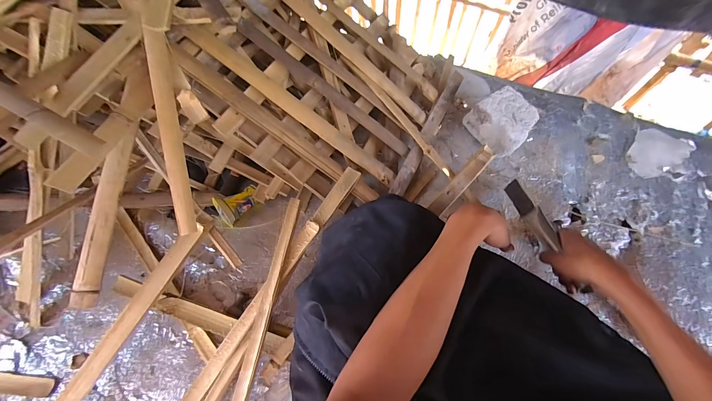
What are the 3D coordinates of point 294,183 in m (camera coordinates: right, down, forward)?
(-0.126, -0.035, 0.621)

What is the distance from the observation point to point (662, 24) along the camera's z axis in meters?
0.915

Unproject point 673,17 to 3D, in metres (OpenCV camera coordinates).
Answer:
(0.933, -0.536, 0.885)

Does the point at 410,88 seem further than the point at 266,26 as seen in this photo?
Yes

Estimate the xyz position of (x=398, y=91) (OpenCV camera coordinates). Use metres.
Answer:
(0.095, -0.247, 0.683)

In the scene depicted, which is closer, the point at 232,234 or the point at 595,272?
the point at 595,272

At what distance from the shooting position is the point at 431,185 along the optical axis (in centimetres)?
68.6

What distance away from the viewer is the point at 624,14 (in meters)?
0.935

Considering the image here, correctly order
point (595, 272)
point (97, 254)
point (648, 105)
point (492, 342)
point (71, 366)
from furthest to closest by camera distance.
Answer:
point (648, 105), point (71, 366), point (97, 254), point (595, 272), point (492, 342)

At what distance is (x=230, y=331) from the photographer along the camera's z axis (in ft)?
1.701

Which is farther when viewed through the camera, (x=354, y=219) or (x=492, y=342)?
(x=354, y=219)

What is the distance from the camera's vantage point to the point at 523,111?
668 millimetres

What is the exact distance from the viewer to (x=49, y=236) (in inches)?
24.35

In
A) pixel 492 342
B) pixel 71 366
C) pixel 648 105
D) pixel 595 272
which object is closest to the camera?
pixel 492 342

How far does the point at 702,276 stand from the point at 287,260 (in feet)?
2.536

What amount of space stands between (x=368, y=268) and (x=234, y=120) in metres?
0.379

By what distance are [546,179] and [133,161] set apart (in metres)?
0.876

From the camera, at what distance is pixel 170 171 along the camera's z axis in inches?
18.08

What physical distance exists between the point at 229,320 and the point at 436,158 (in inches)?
20.14

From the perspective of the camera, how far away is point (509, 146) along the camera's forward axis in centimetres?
66.1

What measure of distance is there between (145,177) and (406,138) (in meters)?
0.593

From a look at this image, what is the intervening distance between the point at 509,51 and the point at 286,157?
1.161 meters

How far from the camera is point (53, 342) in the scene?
1.744ft
